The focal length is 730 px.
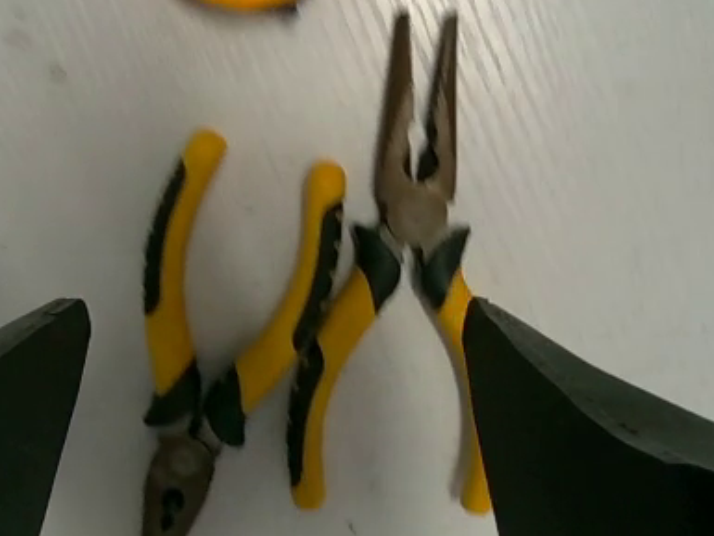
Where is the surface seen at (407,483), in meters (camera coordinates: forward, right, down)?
(0.256, 0.017, 0.074)

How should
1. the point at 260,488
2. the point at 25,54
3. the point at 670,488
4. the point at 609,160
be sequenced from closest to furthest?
the point at 670,488, the point at 25,54, the point at 609,160, the point at 260,488

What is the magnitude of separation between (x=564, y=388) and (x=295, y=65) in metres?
0.146

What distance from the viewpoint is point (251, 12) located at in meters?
0.210

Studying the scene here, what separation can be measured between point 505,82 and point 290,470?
0.468 feet

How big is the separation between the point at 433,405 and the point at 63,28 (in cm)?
16.8

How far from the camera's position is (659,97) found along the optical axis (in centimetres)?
22.7

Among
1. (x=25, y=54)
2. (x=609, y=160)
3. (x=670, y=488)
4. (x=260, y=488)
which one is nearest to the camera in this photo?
(x=670, y=488)

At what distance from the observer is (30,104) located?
21.3 cm

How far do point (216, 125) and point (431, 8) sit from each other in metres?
0.073

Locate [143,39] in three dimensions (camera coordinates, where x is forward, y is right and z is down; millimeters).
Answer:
(210, -64, -68)

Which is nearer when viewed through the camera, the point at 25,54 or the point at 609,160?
the point at 25,54

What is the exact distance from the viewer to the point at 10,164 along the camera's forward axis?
217 mm

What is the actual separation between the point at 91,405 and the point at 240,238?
7.7 cm

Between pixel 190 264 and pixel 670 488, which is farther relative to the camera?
pixel 190 264

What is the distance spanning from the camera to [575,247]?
23.8 centimetres

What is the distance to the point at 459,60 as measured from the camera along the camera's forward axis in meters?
0.219

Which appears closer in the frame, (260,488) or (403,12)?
(403,12)

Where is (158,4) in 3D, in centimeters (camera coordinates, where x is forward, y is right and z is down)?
(20.8, -5.9, -7.8)

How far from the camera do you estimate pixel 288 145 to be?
0.222 meters

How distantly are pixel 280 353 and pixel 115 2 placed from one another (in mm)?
117

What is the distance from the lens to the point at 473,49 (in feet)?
0.718

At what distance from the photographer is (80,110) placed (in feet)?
0.704
